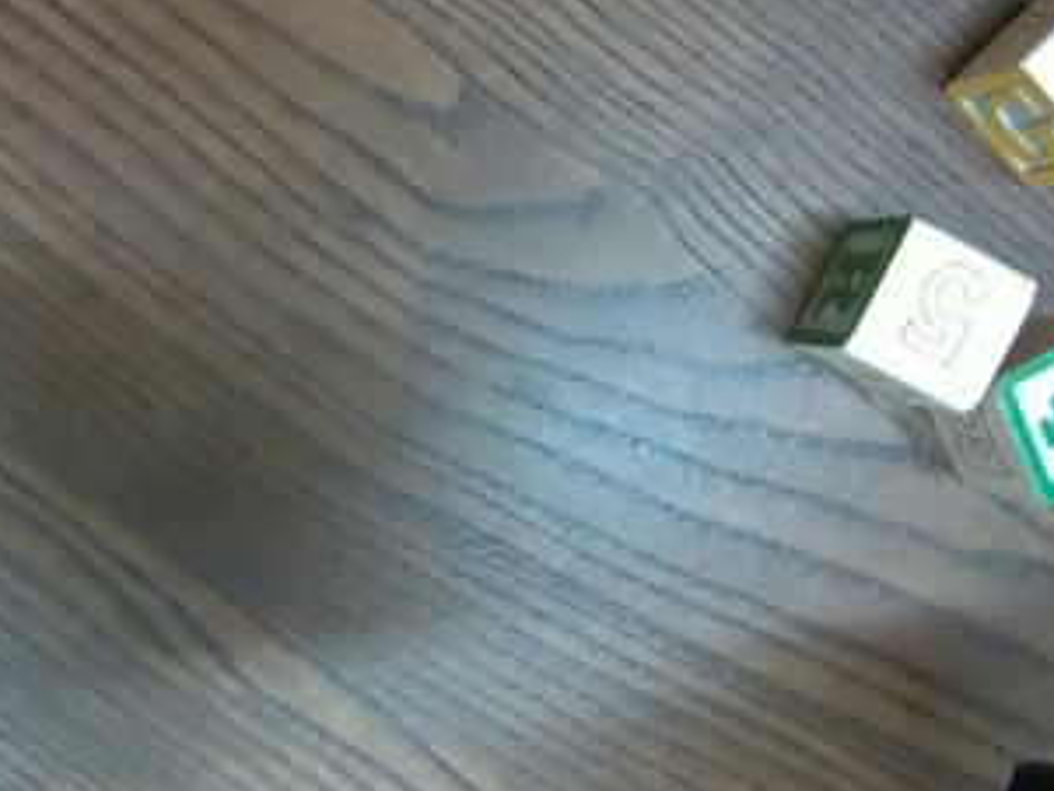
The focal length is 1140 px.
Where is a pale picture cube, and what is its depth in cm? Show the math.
Pixel: (915, 313)
Edges: (829, 266), (1002, 359)
Size in pixels = √((1002 - 829)² + (359 - 266)²) = 196 px
Actual size ≈ 3.9 cm
Depth = focal length × actual size / size in pixels = 1140 × 3.9 / 196 = 22.7 cm
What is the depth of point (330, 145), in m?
0.245
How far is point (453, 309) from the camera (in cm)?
25.0
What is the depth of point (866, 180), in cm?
25.2
